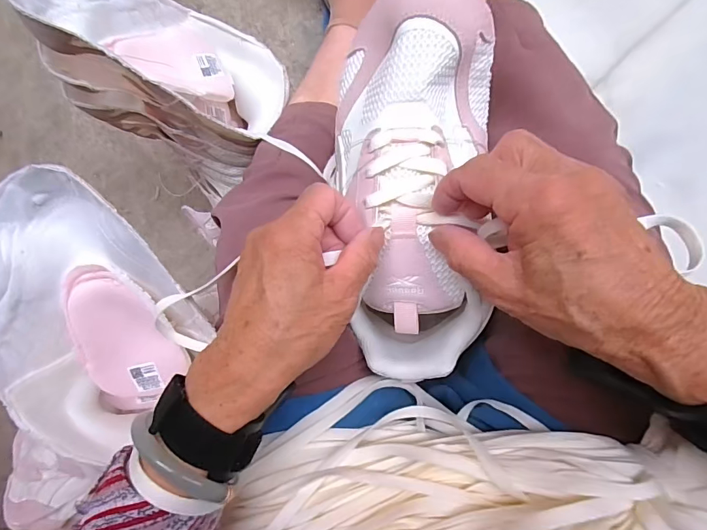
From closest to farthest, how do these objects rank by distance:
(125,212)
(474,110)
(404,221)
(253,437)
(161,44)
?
1. (253,437)
2. (404,221)
3. (474,110)
4. (161,44)
5. (125,212)

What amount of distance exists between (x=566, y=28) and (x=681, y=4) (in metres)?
0.13

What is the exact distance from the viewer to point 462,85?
285 mm

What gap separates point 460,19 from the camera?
0.843 feet

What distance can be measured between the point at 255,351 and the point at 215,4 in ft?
2.00

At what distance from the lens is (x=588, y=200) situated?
19.4 cm

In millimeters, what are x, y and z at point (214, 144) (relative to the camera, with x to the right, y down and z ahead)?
(-140, -118, 417)

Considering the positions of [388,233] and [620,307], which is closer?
[620,307]

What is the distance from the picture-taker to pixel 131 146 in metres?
0.64

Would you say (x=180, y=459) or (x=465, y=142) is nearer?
(x=180, y=459)

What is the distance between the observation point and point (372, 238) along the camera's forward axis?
250 millimetres

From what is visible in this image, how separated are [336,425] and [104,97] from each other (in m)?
0.37

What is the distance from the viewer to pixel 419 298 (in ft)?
0.93

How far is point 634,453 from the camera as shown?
245 mm

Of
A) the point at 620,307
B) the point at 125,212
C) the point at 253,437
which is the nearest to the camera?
the point at 620,307

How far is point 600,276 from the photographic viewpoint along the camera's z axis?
190mm

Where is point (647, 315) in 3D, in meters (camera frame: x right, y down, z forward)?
(0.120, 0.022, 0.187)

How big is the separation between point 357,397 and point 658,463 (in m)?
0.17

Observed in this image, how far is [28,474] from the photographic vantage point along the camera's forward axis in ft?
1.81

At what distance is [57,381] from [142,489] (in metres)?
0.20

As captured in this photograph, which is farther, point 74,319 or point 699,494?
point 74,319

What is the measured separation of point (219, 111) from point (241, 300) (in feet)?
1.17

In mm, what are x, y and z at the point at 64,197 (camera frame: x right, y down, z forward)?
(-200, -46, 279)
